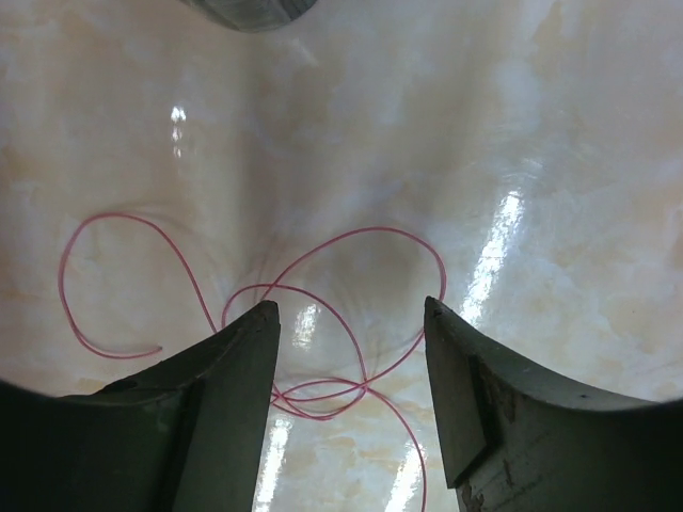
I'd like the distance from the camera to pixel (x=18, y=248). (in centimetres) I'd say 17.0 centimetres.
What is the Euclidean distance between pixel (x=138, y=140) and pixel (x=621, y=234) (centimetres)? About 18.6 centimetres, straight-line.
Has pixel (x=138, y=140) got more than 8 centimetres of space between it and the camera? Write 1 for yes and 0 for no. 1
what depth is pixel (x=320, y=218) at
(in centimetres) I'd say 16.1 centimetres.
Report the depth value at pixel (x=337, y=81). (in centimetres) 14.5 centimetres from the camera.
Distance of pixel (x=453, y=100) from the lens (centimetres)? 14.5 centimetres.
